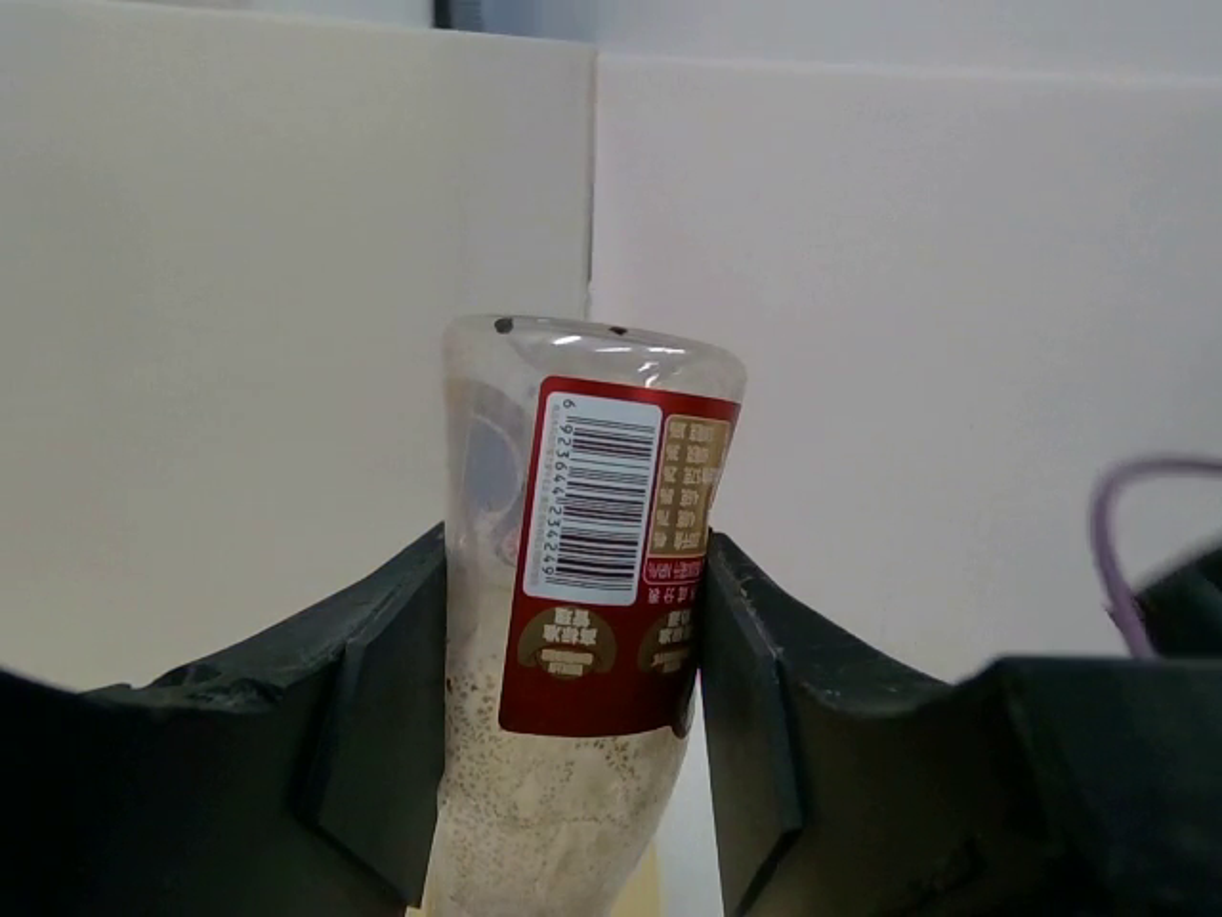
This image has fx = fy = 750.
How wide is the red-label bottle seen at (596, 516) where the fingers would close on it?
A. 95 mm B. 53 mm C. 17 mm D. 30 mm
D
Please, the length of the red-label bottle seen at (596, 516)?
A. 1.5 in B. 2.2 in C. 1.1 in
B
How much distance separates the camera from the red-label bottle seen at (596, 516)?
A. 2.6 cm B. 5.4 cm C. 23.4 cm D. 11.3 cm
D
